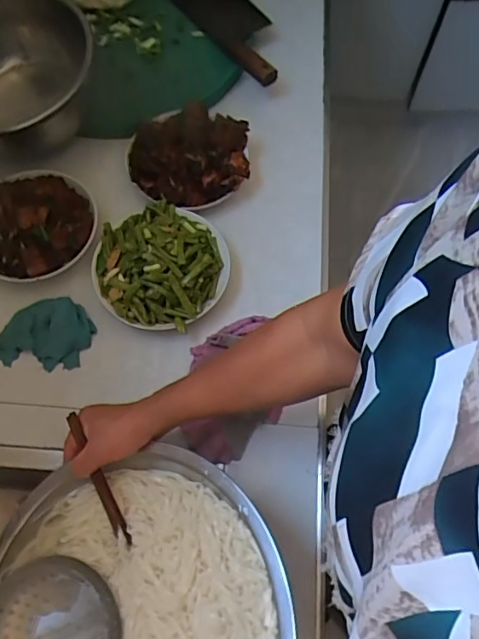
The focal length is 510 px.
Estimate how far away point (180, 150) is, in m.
0.692
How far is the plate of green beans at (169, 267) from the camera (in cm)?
68.0
